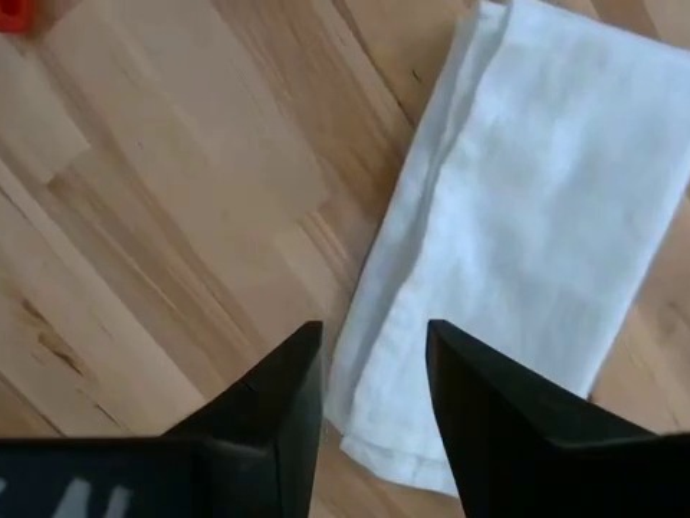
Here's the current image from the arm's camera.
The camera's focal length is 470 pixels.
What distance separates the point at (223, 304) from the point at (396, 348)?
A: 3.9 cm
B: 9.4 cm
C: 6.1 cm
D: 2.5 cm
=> B
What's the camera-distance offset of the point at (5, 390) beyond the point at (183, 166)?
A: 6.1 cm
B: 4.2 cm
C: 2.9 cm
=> B
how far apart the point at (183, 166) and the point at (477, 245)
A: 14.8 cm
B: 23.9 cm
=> A
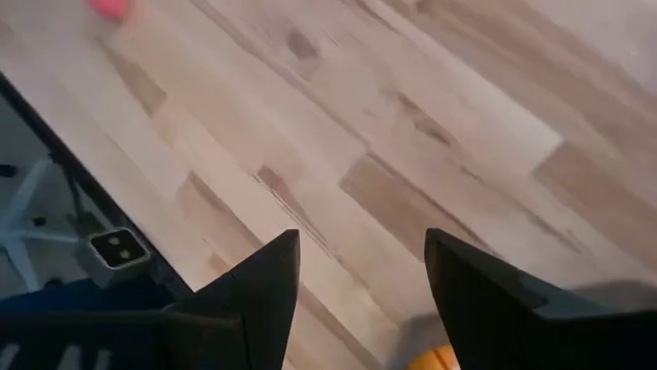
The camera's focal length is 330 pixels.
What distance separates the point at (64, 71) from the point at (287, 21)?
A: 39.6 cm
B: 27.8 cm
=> B
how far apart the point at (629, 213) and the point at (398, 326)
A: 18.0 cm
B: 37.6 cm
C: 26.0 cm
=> A
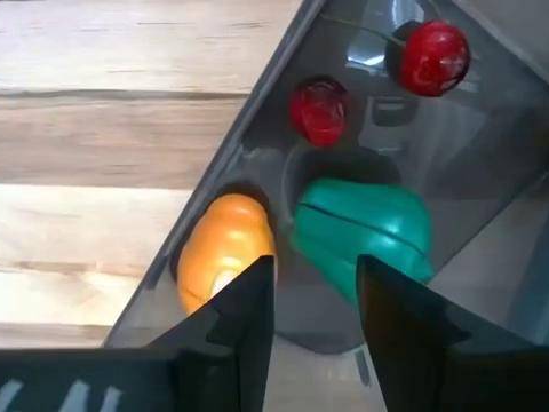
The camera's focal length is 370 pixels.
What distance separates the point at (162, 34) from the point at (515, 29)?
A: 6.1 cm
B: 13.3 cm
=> B
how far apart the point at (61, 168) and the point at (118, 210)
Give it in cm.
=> 3.0 cm.
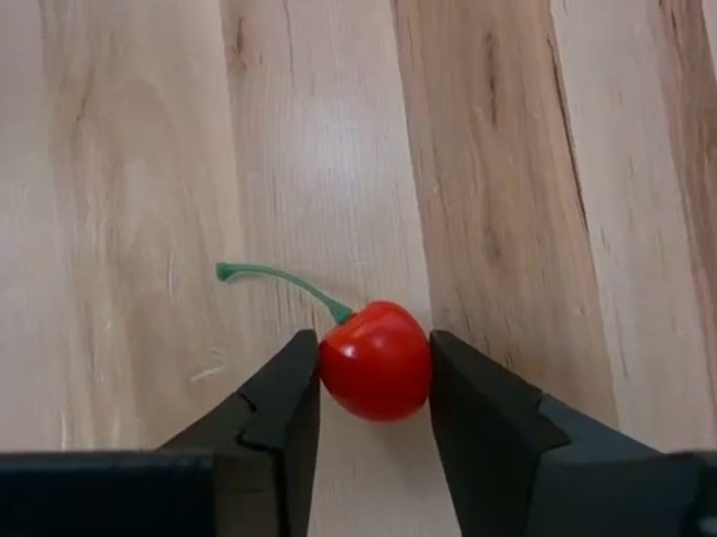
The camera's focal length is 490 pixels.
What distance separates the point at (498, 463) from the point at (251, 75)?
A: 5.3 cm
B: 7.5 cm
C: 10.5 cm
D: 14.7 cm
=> C
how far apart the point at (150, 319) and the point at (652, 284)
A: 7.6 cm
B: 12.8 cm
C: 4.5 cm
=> B
